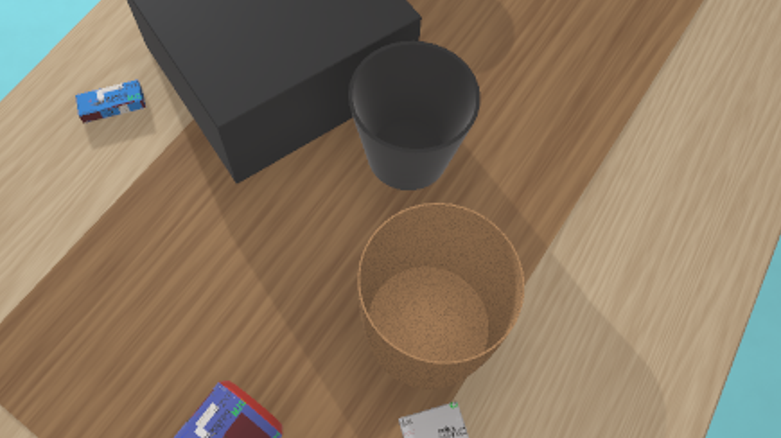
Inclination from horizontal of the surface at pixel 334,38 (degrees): 0
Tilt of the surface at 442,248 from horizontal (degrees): 86
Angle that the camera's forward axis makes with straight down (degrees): 23
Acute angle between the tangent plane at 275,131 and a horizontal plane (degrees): 90
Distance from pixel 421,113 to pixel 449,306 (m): 0.155
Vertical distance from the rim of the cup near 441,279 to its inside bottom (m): 0.101
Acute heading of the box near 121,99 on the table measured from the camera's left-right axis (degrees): 18
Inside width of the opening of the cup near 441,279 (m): 0.096
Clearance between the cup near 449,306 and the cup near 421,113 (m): 0.044
